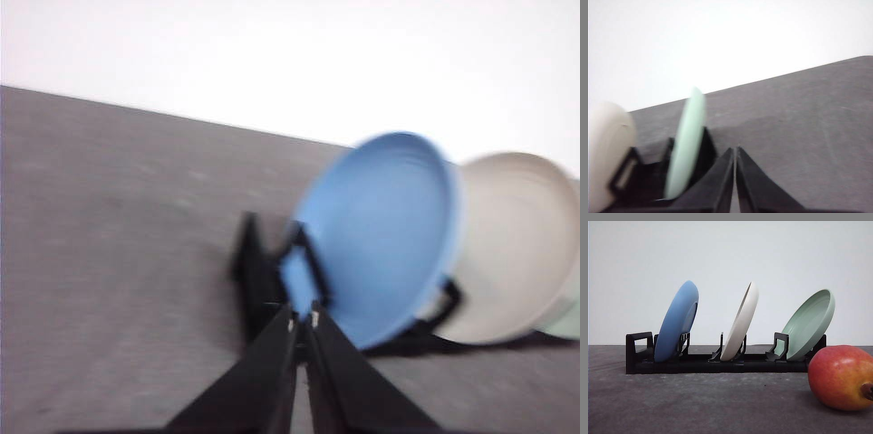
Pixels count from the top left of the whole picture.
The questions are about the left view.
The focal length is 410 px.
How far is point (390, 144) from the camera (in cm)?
40.0
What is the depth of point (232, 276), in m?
0.420
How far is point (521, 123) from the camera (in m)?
0.865
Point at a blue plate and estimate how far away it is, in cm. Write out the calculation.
Pixel: (386, 235)
Opposite edges: (329, 284), (453, 166)
Span in the image = √((453 - 329)² + (284 - 166)²) = 171 px
True span ≈ 16.1 cm
Distance from the camera = focal length · true span / span in the image = 410 · 16.1 / 171 = 38.6 cm
